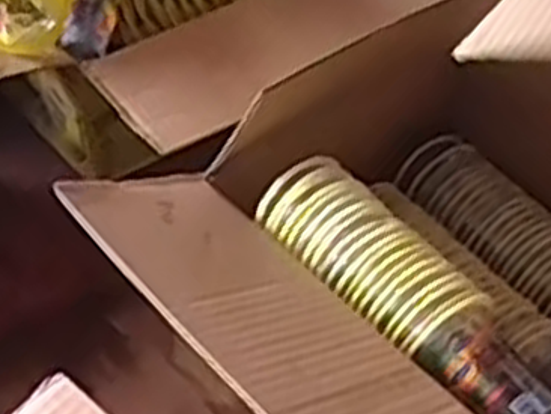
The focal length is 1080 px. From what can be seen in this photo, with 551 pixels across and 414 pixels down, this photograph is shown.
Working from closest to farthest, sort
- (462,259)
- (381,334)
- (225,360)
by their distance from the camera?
(225,360) → (381,334) → (462,259)

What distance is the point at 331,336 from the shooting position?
0.612m

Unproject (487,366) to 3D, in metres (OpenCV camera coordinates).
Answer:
(0.120, 0.090, 0.621)

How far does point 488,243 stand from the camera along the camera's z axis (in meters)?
0.795

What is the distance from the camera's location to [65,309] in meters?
0.809

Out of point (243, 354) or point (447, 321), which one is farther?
point (447, 321)

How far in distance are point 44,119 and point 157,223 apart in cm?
35.3

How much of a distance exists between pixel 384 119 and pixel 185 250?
23.7 cm

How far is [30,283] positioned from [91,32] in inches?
8.77

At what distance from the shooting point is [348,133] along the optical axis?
2.623 feet

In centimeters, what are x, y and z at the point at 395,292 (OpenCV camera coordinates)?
(7.2, 5.2, 65.7)

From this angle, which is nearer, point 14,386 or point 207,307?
point 207,307

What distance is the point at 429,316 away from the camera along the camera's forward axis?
64.3 centimetres

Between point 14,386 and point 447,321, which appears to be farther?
point 14,386

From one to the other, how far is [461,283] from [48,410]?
0.250 meters

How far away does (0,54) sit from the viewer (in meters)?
0.832

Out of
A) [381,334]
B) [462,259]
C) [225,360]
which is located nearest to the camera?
[225,360]

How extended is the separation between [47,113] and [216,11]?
17.6cm

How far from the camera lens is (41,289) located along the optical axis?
82.2 cm

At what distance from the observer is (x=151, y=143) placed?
79.2cm

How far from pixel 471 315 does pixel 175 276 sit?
0.578ft

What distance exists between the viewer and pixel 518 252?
30.66 inches

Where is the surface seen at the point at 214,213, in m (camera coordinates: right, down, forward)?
(-0.038, 0.004, 0.679)
